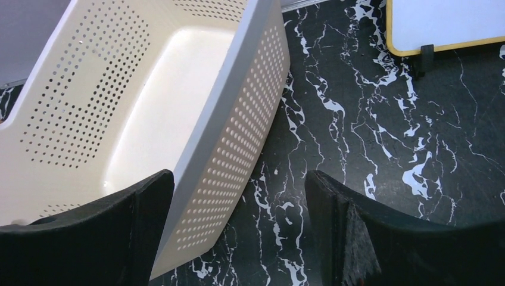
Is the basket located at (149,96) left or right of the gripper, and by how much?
left by 0.164 m

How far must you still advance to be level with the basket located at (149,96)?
0.269 m

